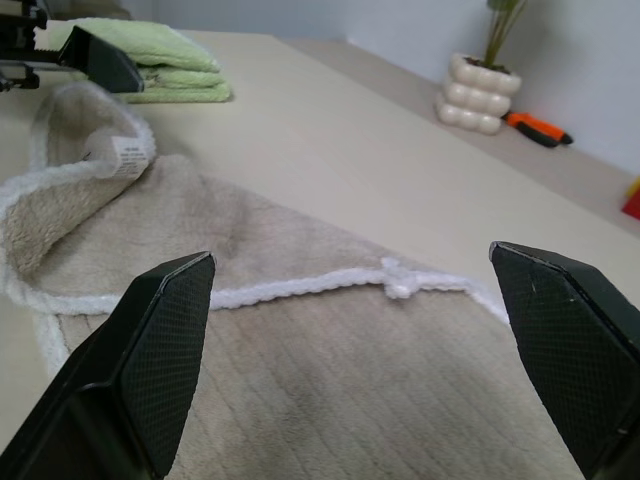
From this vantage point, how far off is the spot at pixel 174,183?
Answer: ~28.0 cm.
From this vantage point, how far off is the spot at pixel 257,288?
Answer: ~21.3 cm.
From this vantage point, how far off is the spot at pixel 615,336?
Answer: ~6.1 cm.
